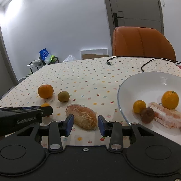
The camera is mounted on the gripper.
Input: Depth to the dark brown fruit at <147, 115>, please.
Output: 14.3 centimetres.
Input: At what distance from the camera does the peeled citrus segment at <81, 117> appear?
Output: 17.7 centimetres.
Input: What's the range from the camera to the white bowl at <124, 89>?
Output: 19.5 centimetres.
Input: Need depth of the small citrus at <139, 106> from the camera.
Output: 16.3 centimetres.
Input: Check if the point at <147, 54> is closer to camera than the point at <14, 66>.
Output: Yes.
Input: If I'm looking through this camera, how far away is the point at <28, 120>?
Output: 10.5 centimetres.
